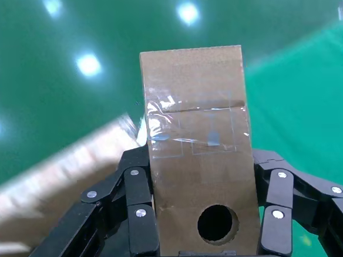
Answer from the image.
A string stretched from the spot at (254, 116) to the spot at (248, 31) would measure 9.6 in.
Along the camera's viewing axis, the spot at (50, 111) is 25.7 in out.
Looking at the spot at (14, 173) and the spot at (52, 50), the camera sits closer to the spot at (14, 173).
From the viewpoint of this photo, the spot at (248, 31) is 26.3 in away.
